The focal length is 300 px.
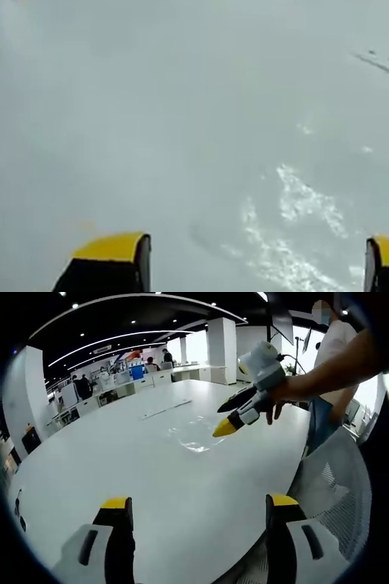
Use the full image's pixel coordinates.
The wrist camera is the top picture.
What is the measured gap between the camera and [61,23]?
49.0 centimetres

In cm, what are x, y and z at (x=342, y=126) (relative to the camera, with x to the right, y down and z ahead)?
(15.6, -1.8, 29.0)

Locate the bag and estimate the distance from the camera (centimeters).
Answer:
(339, 228), 21.3 centimeters

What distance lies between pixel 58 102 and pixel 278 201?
0.269 m

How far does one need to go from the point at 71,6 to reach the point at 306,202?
58.5 cm

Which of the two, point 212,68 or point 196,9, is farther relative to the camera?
point 196,9

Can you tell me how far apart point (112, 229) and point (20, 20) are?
531mm

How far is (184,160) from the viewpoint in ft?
0.889

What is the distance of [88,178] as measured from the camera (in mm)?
259

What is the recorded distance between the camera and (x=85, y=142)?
29.0 cm

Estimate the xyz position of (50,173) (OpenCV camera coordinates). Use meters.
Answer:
(-0.139, 0.030, 0.263)

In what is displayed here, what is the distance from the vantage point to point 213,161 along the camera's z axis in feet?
0.883

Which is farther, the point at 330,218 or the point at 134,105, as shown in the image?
the point at 134,105

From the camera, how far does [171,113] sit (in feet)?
1.029

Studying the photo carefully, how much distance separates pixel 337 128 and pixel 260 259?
168 mm

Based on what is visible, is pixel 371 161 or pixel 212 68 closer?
pixel 371 161

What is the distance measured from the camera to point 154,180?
0.257 m

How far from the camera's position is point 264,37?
1.392 feet
